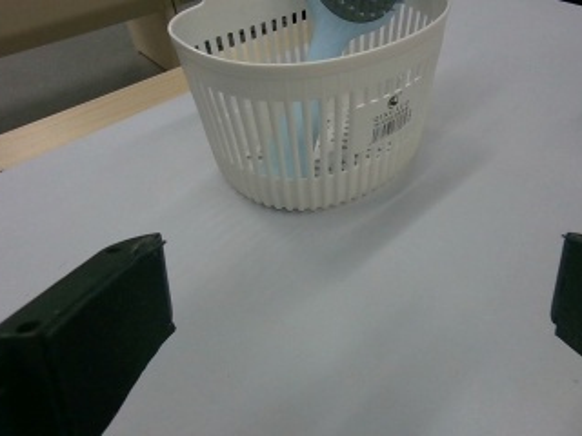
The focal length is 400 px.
Can you tell how far the basket located at column 308, row 117 is from the camera in centimetres? Answer: 19.3 centimeters.
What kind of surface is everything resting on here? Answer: It is a smooth, pale grey-white tabletop with a light wood-coloured edge.
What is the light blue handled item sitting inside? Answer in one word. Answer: Basket
For this image, determine the depth of the spot at column 442, row 180. Report lengths in centimetres. Answer: 26.6 centimeters.
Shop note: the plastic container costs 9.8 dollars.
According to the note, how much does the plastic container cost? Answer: 9.8 dollars
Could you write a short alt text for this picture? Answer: A light blue brush stands in a white slatted plastic basket on a pale tabletop.
